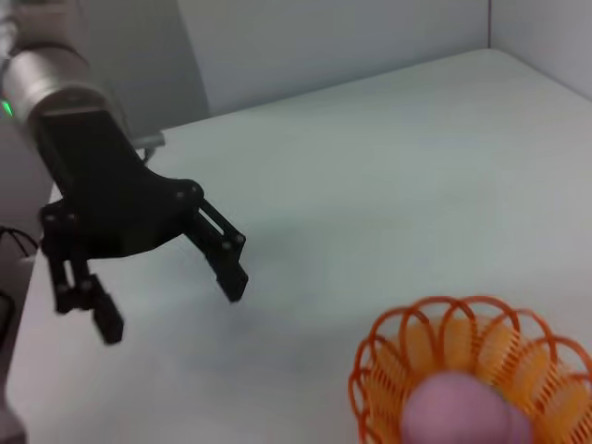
depth reading for the surface at 13,403:
401 mm.
the surface at 367,280–the surface at 511,274 distance:
106 mm.
basket visible:
Yes.
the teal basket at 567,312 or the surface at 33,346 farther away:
Not in view.
